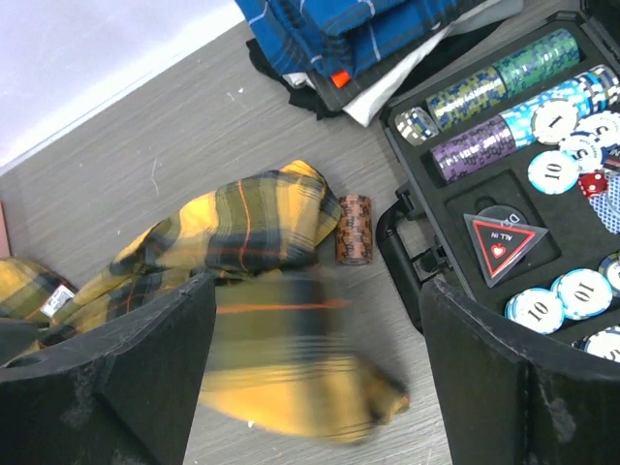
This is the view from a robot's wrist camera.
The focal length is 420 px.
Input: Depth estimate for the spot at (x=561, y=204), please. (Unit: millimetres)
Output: ~352 millimetres.
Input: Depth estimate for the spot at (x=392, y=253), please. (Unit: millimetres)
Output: ~425 millimetres.
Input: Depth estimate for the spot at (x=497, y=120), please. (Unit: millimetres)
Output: ~374 millimetres.
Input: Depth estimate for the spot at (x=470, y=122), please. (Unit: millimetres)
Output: ~394 millimetres.
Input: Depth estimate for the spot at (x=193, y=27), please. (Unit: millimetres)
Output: ~619 millimetres.
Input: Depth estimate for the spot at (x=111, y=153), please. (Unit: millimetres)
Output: ~637 millimetres.
